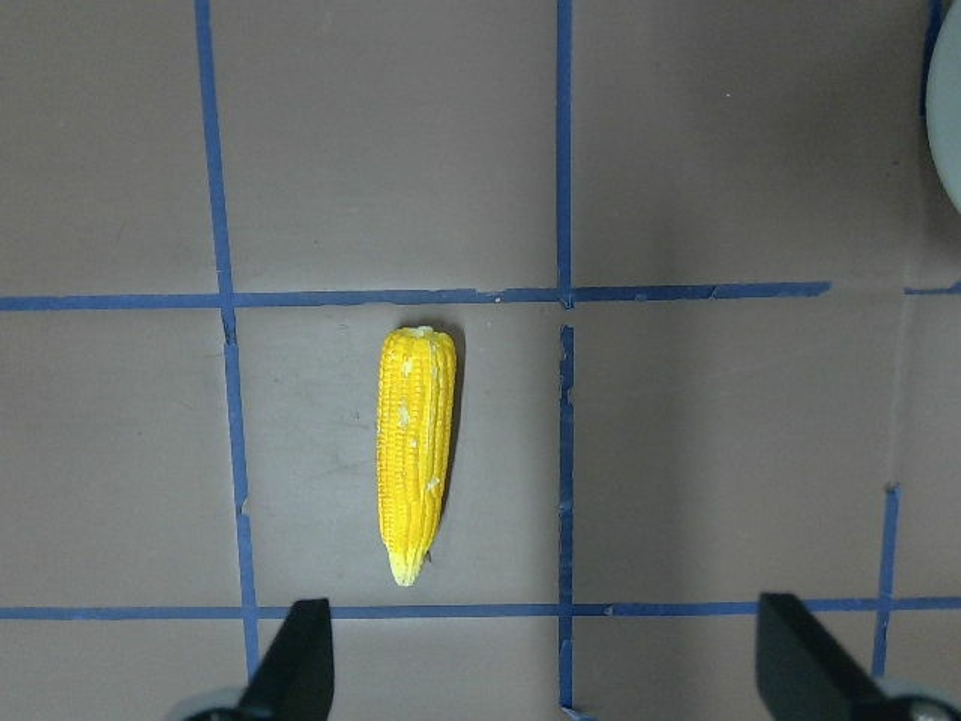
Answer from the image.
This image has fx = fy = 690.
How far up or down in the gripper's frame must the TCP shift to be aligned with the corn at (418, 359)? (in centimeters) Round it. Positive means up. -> +3
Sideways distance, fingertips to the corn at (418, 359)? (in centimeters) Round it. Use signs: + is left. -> +6
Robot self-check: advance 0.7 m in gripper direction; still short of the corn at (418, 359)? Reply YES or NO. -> NO.
